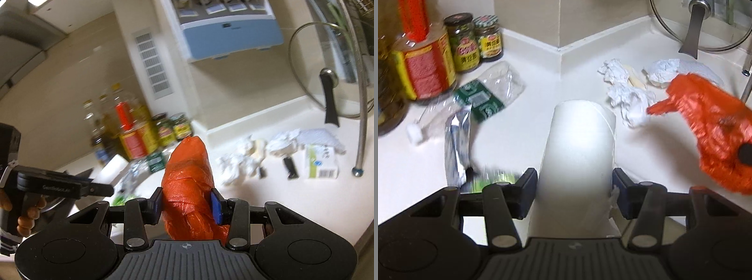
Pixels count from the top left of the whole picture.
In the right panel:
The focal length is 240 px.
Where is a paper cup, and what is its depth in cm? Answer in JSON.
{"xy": [578, 149], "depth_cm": 14.8}
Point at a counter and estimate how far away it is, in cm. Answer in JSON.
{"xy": [405, 175], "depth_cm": 27.5}
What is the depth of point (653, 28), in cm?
74.7
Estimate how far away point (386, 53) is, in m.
0.311
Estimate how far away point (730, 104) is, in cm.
18.5
